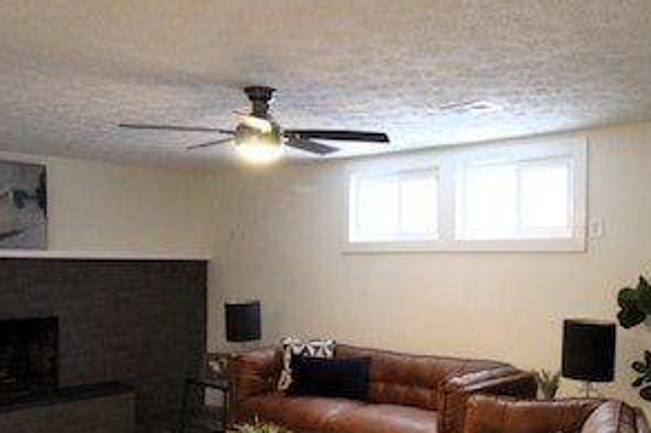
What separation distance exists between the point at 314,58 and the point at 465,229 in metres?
2.36

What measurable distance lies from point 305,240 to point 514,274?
7.11 feet

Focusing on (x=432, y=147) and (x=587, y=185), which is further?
(x=432, y=147)

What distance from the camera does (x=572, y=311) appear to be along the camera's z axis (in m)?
4.15

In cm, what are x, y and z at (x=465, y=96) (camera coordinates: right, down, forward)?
(78, -65, 347)

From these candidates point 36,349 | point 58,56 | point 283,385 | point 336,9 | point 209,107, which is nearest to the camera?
point 336,9

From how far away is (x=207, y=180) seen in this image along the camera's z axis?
6944 mm

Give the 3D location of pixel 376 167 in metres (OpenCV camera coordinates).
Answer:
(0.46, -0.41, 5.43)

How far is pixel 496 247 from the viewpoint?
4576 mm

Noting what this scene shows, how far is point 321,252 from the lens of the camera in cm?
582

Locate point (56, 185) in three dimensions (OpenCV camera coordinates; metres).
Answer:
(-2.37, -0.25, 5.97)

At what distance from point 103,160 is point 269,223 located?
1.62m

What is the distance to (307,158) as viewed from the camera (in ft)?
19.0

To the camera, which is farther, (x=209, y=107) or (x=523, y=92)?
(x=209, y=107)

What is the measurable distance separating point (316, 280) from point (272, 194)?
103cm

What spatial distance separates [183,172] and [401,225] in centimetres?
259

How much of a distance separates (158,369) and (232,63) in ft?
14.1

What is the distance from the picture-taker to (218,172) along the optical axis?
6.76 meters

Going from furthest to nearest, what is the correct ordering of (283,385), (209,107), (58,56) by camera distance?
(283,385) → (209,107) → (58,56)

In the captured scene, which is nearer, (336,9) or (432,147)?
(336,9)

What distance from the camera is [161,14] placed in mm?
2532

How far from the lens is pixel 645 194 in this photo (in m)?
3.90

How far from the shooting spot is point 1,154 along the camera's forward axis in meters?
5.65
